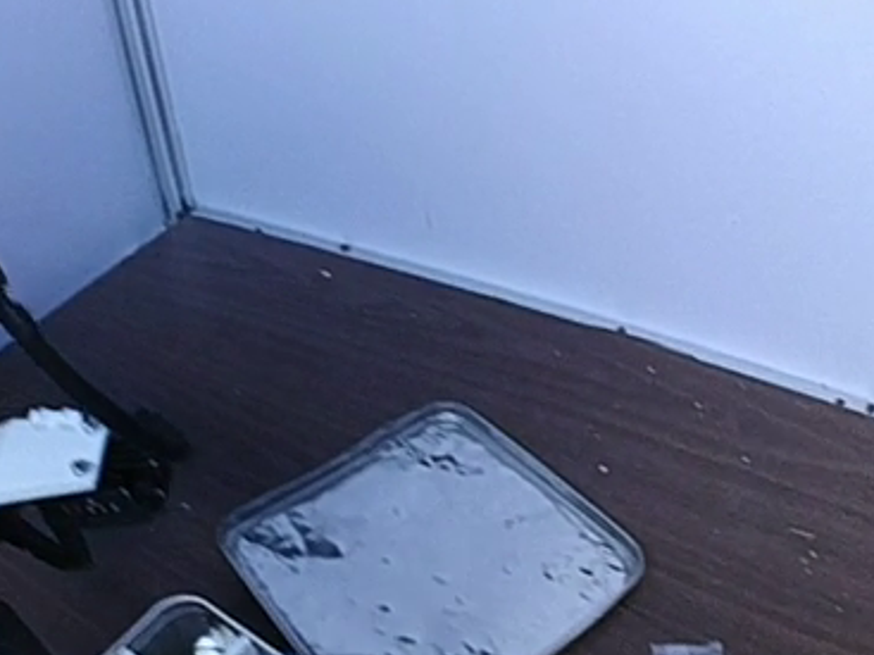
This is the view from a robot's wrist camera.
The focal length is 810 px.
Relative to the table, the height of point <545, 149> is 12.1 cm.
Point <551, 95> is 16.5 cm above the table.
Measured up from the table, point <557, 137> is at 13.3 cm.
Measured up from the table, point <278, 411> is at 0.0 cm.
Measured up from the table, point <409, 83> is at 15.7 cm.
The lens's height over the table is 37.5 cm.
